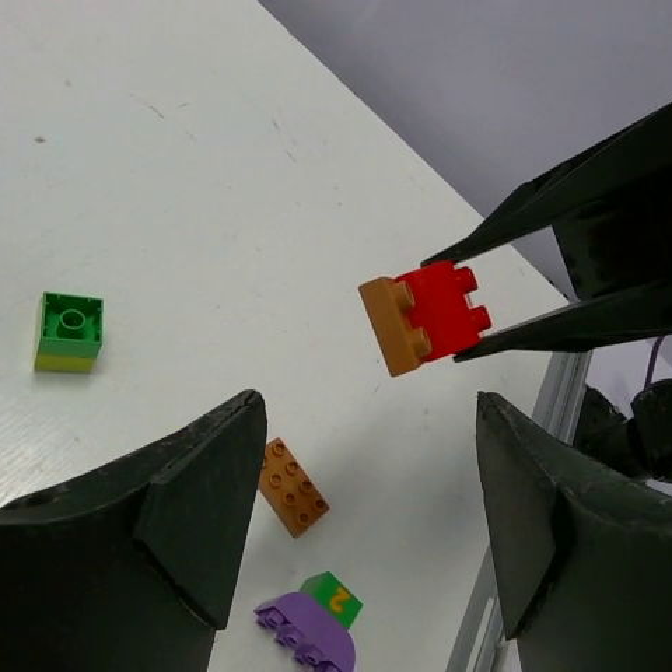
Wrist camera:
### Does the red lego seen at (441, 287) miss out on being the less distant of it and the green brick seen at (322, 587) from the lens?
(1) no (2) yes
(1) no

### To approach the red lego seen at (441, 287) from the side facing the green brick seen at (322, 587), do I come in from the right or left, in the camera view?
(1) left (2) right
(1) left

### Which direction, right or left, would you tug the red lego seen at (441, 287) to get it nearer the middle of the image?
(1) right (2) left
(2) left

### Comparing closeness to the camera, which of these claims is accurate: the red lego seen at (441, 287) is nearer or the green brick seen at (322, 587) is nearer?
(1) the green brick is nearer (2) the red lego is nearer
(2) the red lego is nearer

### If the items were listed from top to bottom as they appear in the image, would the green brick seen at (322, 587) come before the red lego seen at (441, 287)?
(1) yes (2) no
(2) no

